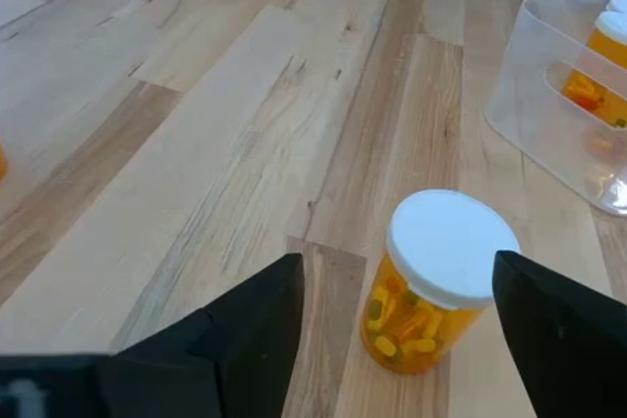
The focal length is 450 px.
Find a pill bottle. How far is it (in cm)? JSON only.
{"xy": [432, 295], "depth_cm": 14.3}
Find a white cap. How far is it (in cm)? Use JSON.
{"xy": [449, 232], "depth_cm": 15.5}
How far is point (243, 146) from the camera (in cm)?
26.1
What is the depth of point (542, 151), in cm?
30.2
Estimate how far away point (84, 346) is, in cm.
16.9
